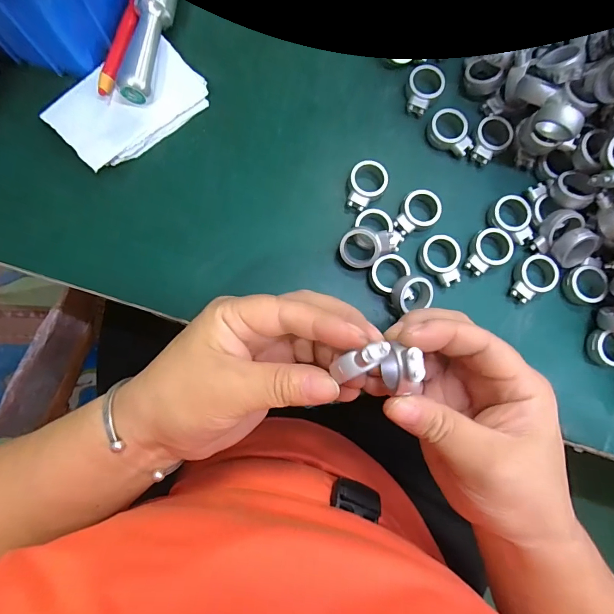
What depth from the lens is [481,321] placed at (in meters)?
0.252

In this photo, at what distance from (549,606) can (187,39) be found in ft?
1.329

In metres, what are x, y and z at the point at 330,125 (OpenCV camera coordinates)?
(0.017, -0.130, 0.264)

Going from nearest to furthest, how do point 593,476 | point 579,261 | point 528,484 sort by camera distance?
point 528,484 < point 579,261 < point 593,476

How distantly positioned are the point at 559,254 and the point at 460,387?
121 millimetres

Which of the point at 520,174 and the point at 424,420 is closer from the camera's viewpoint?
the point at 424,420

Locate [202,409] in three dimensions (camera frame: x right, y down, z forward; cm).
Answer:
(-4.7, 4.6, 16.6)

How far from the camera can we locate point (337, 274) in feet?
0.821

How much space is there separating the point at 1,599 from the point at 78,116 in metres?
0.255

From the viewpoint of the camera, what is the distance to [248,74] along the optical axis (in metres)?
0.262

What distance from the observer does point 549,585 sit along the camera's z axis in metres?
0.184

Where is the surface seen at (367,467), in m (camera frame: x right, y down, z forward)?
(0.053, 0.140, 0.320)

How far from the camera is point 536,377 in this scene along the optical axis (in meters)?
0.179

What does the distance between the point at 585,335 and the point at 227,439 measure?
24.5 centimetres

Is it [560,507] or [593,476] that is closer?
[560,507]

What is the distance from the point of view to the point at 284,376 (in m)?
0.174

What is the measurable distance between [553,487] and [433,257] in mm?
144

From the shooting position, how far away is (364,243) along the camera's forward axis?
9.60 inches

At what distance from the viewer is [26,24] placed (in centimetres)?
21.0

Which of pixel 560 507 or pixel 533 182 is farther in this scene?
pixel 533 182

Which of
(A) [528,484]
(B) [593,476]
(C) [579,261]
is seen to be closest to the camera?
(A) [528,484]

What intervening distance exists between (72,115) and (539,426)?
1.065 ft

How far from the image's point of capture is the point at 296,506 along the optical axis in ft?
0.726
